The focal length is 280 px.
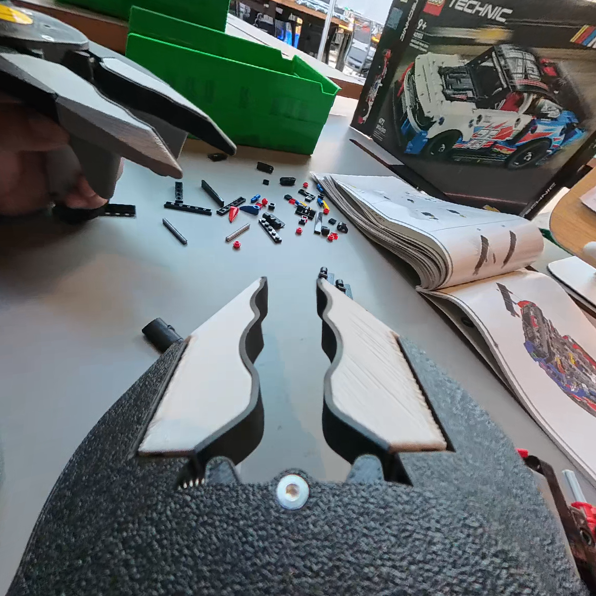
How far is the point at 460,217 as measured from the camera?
0.349m

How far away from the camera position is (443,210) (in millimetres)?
390

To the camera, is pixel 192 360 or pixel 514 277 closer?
pixel 192 360

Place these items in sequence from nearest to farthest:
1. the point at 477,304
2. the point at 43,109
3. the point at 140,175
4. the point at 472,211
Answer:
the point at 43,109 < the point at 477,304 < the point at 140,175 < the point at 472,211

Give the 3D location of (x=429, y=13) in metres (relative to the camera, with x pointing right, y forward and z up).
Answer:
(0.232, 0.527, 0.500)

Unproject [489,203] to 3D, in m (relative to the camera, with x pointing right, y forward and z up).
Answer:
(0.324, 0.493, 0.159)

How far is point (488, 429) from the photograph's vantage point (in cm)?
6.6

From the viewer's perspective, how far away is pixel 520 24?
426 mm

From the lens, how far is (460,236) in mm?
302

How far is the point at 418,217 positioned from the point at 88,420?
0.359 meters

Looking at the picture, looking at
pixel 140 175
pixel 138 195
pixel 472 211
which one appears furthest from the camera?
pixel 472 211

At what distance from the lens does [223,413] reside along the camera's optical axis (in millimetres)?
69

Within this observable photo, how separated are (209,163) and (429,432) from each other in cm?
42.0

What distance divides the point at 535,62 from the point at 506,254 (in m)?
0.314

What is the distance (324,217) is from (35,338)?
0.307 m

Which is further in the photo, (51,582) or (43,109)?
(43,109)

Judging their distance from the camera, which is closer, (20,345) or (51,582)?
(51,582)

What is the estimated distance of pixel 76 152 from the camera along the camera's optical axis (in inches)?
6.92

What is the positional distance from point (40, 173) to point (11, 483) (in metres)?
0.203

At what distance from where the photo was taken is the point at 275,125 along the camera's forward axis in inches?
17.76

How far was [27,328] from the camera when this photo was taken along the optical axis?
0.175 meters

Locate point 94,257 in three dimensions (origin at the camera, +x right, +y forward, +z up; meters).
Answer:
(-0.164, 0.229, 0.032)

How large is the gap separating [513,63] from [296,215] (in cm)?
41.3
